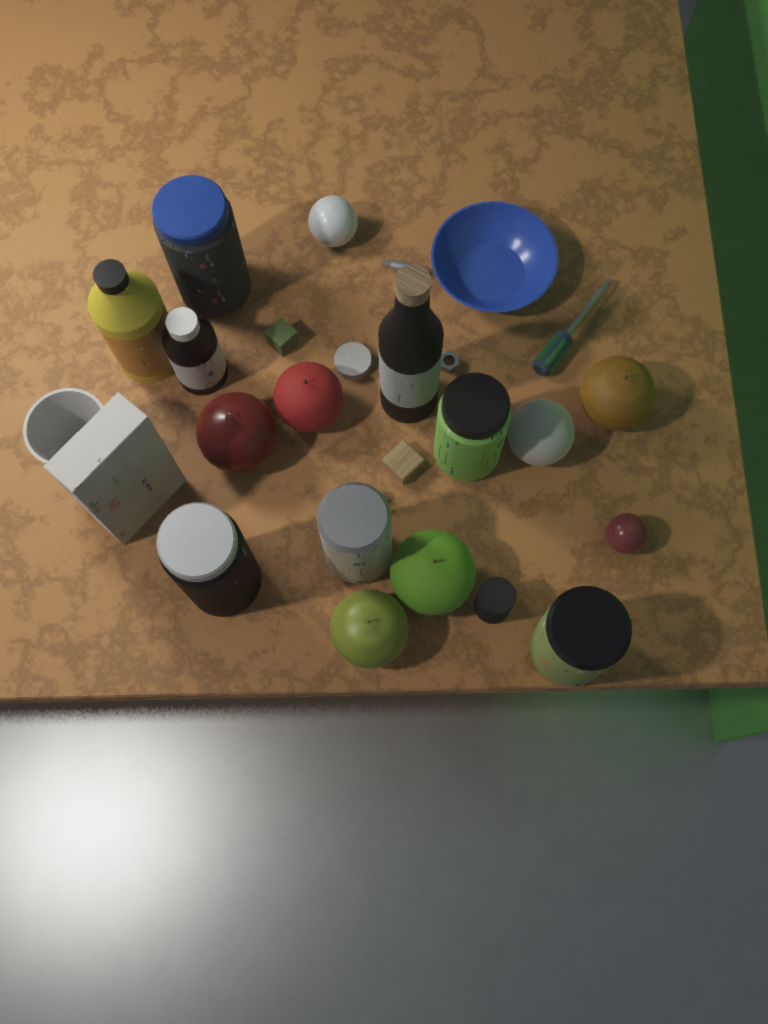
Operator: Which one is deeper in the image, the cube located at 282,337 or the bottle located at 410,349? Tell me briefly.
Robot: The cube, by depth.
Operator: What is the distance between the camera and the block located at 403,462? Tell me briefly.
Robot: The block located at 403,462 sits about 38.5 in away.
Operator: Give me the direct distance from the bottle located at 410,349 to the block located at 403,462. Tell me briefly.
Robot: ~5.9 in
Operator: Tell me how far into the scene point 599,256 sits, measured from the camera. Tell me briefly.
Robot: About 42.0 in.
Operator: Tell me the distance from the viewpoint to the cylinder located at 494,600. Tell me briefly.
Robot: It's 35.4 in away.
